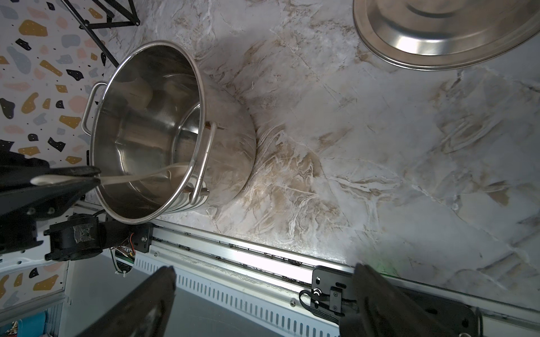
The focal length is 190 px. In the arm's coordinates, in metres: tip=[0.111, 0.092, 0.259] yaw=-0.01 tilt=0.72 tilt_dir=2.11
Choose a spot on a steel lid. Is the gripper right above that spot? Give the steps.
Steel lid: at (422, 34)
Going straight down, the gripper lands at: (329, 219)
Offset right in the picture ~ 0.144 m
Offset up in the picture ~ 0.260 m
Picture right, in the arm's axes = (cos(yaw), sin(yaw)) = (cos(-0.01), sin(-0.01)) = (1.000, -0.010)
Picture up, in the arm's axes = (-sin(yaw), cos(yaw)) = (0.010, 1.000)
Move = offset right * picture right + offset up * picture up = 0.144 * (1.000, -0.010) + 0.260 * (0.010, 1.000) = (0.147, 0.259) m
New position = tip + move = (0.111, 0.092) + (0.147, 0.259) = (0.258, 0.351) m
Distance to move = sqrt(0.147**2 + 0.259**2) = 0.298 m
Lined up (within 0.02 m)? 0.298 >= 0.02, so no
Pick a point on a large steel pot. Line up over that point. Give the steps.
Large steel pot: at (169, 118)
Going straight down, the gripper lands at: (329, 219)
Offset right in the picture ~ -0.345 m
Offset up in the picture ~ 0.202 m
Picture right, in the arm's axes = (cos(yaw), sin(yaw)) = (cos(-0.01), sin(-0.01)) = (1.000, -0.010)
Picture up, in the arm's axes = (-sin(yaw), cos(yaw)) = (0.010, 1.000)
Move = offset right * picture right + offset up * picture up = -0.345 * (1.000, -0.010) + 0.202 * (0.010, 1.000) = (-0.343, 0.205) m
New position = tip + move = (0.111, 0.092) + (-0.343, 0.205) = (-0.232, 0.297) m
Distance to move = sqrt((-0.343)**2 + 0.205**2) = 0.400 m
Lined up to begin with (within 0.02 m)? 0.400 >= 0.02, so no
